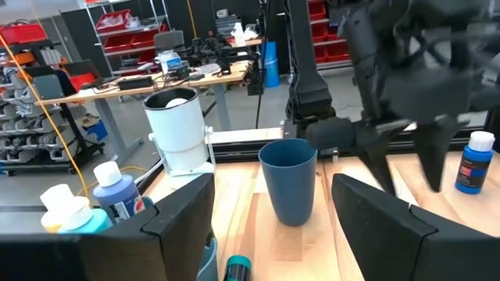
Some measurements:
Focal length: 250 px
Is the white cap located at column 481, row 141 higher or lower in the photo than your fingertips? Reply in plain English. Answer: The white cap located at column 481, row 141 is higher in the photo.
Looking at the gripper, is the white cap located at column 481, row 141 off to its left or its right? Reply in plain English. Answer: The answer is right.
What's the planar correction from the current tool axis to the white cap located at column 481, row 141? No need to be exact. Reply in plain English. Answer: It's 33 centimeters right and 7 centimeters down in the gripper's frame.
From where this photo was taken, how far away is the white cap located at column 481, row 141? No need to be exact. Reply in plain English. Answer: The depth is 37 centimeters.
